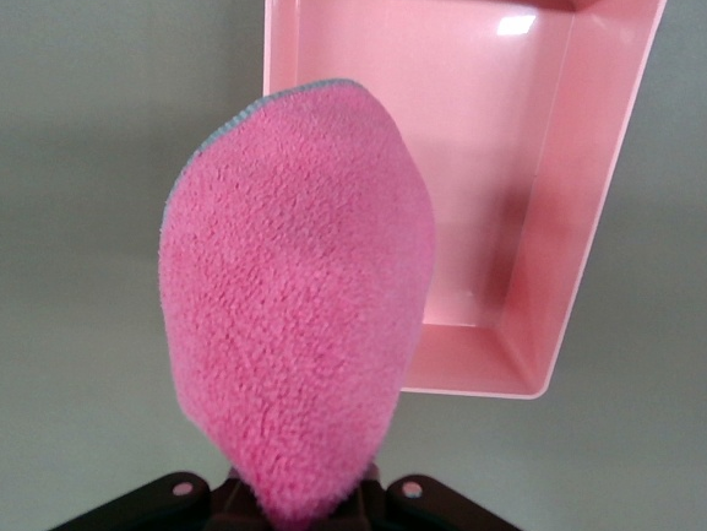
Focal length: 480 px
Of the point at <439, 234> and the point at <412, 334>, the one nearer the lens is the point at <412, 334>.
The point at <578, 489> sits 58.4 centimeters from the camera.
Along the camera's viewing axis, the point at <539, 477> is 57.4 centimeters out.
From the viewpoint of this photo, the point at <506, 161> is 42.4 centimeters away.
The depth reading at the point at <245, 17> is 37.5 centimeters.
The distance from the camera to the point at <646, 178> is 43.1 centimeters.
